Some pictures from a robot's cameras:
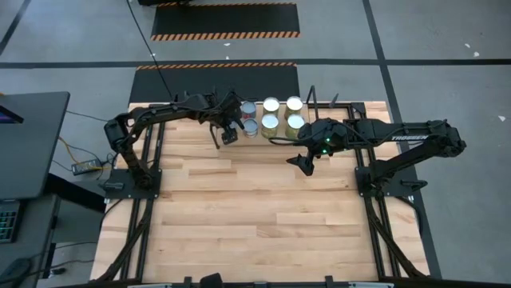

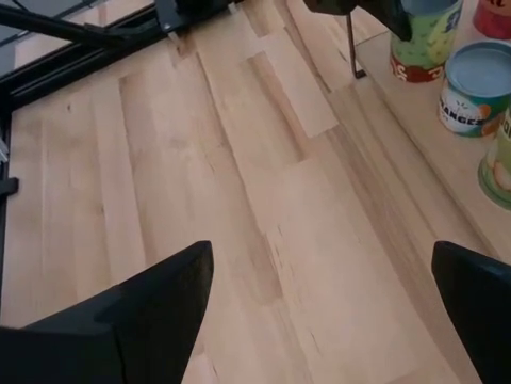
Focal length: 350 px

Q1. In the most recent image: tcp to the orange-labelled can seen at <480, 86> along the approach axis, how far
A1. Around 21.0 centimetres

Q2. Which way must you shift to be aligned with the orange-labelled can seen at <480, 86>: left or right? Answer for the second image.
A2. Right

